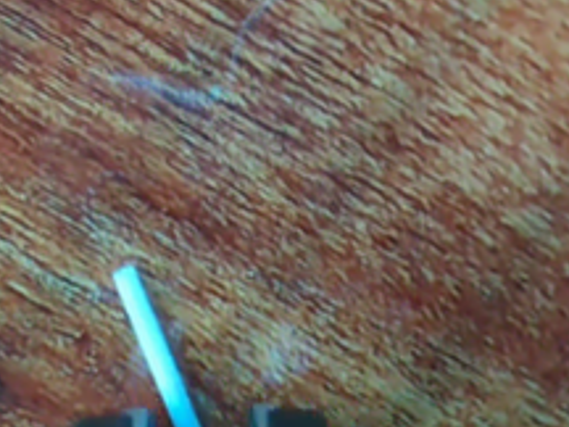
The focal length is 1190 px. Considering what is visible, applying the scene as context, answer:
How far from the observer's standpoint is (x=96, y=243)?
0.261 m

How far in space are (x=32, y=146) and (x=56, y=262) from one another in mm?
26

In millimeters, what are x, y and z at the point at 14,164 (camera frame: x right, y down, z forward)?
(-59, -11, 257)

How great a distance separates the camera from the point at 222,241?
0.260m

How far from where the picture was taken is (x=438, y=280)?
260mm

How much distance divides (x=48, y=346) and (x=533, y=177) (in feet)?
0.368

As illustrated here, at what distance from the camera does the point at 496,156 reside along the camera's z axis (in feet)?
0.829

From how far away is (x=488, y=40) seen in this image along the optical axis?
0.247 metres

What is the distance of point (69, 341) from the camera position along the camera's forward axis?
0.876ft

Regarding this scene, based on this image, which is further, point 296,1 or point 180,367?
point 180,367

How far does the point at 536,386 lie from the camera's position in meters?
0.264

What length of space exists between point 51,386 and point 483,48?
0.396 feet

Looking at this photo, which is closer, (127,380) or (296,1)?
(296,1)

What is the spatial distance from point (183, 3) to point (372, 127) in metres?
0.048

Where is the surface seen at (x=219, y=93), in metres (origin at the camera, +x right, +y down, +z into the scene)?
(-0.014, -0.025, 0.252)

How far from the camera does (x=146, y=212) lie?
259 mm

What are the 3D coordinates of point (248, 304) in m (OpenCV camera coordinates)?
(-0.008, 0.020, 0.263)

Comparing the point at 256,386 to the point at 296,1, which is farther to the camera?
the point at 256,386

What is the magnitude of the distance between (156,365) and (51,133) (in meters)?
0.056

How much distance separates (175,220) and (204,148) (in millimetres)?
17

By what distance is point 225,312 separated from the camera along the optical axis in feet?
0.865
